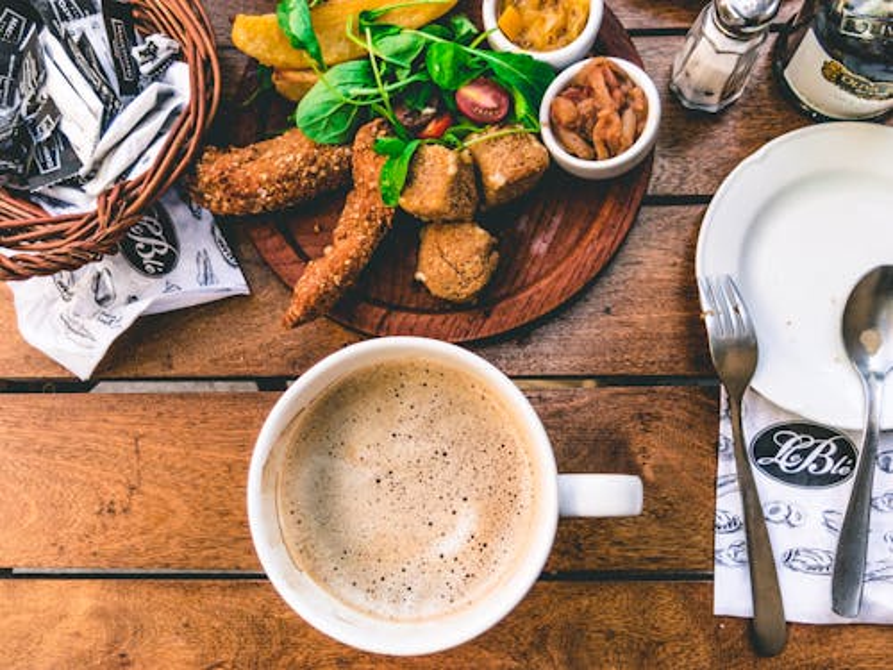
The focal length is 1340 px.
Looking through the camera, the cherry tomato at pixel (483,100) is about 63 centimetres away.
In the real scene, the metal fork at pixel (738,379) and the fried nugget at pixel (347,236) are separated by 20 centimetres, point to point.
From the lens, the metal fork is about 62 centimetres away.
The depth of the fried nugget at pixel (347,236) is 63 centimetres.
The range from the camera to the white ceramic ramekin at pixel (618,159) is 62 centimetres.
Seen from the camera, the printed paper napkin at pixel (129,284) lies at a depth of 66 centimetres.
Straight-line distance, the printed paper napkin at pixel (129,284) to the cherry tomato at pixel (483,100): 20 centimetres.
